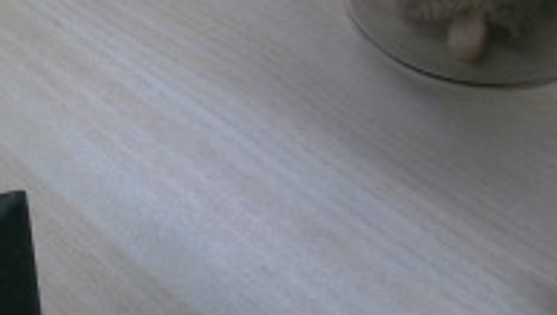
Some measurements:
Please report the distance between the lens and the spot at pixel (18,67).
It's about 0.148 m away.
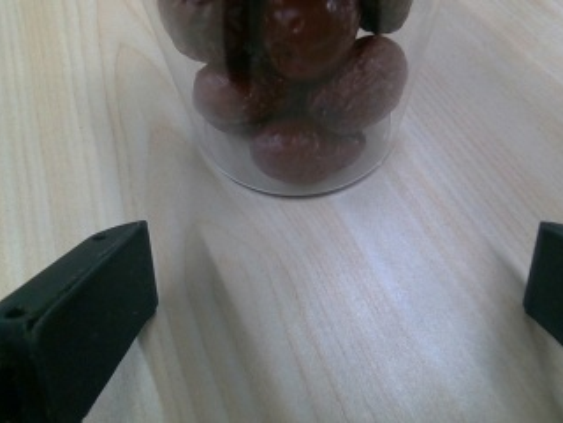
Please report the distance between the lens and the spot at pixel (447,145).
It's about 0.115 m away.
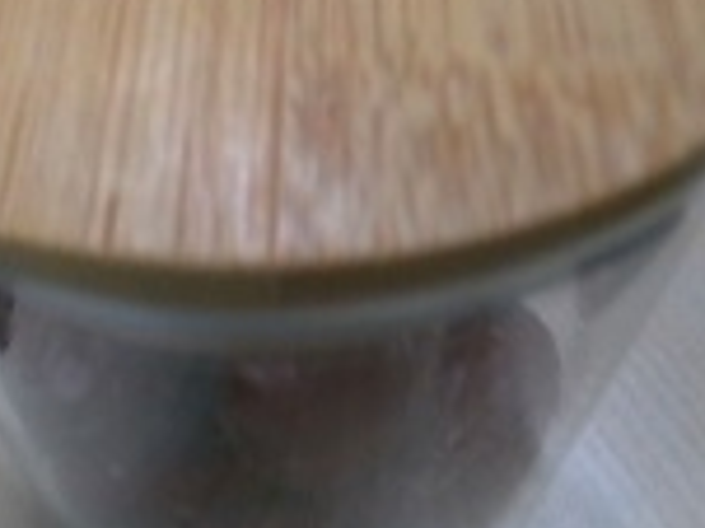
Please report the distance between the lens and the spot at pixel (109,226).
It's about 0.042 m away.
